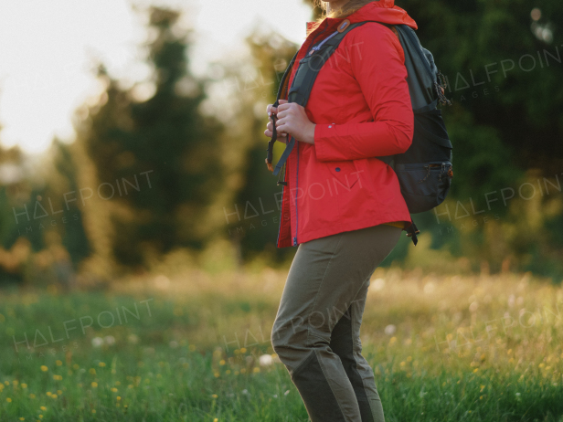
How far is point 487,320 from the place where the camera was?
19.1ft

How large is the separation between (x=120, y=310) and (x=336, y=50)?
5.55 m

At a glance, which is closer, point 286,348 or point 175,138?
point 286,348

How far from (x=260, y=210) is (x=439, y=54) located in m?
20.5

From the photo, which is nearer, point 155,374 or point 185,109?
point 155,374

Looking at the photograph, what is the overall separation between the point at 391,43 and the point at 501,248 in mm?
14197

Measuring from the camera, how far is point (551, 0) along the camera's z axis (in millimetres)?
8486

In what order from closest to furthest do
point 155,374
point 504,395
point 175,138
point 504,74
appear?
point 504,395 < point 155,374 < point 504,74 < point 175,138

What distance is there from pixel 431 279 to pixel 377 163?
21.5 ft

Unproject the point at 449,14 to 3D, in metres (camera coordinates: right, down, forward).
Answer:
(2.04, -2.42, 8.96)

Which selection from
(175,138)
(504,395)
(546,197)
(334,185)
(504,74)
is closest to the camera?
(334,185)

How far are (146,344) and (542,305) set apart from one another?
324 cm

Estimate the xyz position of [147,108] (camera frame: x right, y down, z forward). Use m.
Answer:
(-4.92, -3.77, 26.19)

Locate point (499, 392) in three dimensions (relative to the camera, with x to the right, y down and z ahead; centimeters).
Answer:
(114, 95, 406)

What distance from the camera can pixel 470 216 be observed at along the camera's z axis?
398 inches

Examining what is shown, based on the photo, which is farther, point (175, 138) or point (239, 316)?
point (175, 138)

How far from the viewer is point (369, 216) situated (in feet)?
9.09

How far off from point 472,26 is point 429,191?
6.57 m

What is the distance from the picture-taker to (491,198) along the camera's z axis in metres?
9.49

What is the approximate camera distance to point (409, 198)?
9.53 ft

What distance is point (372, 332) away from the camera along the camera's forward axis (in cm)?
621

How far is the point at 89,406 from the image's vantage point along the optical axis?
4.34 meters

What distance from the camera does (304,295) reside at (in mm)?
2831
